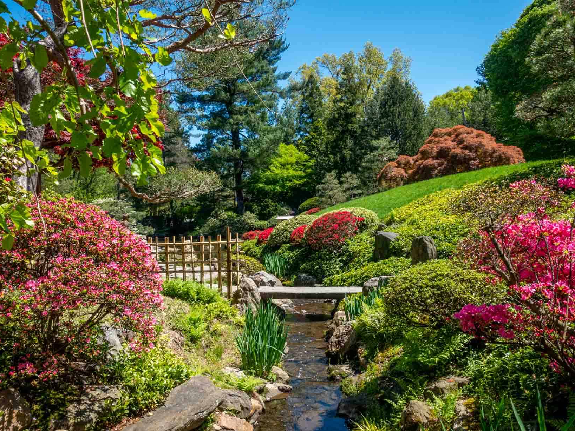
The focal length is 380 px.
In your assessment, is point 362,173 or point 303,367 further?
point 362,173

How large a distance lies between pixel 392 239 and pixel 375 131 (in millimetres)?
17752

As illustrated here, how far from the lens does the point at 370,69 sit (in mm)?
35562

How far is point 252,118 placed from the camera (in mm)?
25099

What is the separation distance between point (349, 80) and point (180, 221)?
1728 centimetres

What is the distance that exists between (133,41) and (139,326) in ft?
10.1

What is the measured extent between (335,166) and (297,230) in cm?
1314

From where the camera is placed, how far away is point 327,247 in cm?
1314

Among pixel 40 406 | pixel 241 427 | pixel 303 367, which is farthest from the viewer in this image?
pixel 303 367

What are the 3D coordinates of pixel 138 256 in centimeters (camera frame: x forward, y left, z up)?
(408, 159, -44)

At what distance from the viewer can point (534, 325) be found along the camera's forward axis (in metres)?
3.04

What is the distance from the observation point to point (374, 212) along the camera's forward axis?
1499 cm

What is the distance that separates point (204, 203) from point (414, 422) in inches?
1039

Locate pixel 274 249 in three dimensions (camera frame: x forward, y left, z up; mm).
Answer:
(16467, 560, -1471)

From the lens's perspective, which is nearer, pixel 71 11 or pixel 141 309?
pixel 71 11

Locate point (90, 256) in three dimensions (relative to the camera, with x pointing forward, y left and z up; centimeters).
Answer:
(389, 201, -41)

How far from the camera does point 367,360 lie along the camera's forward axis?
5724 mm

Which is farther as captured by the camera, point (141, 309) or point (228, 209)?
point (228, 209)

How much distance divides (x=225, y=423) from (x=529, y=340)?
3182 mm

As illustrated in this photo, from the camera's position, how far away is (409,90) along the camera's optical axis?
27223 mm

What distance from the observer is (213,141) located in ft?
88.0

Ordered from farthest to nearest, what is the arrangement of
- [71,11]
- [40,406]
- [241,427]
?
1. [241,427]
2. [40,406]
3. [71,11]

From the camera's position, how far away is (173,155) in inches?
1215
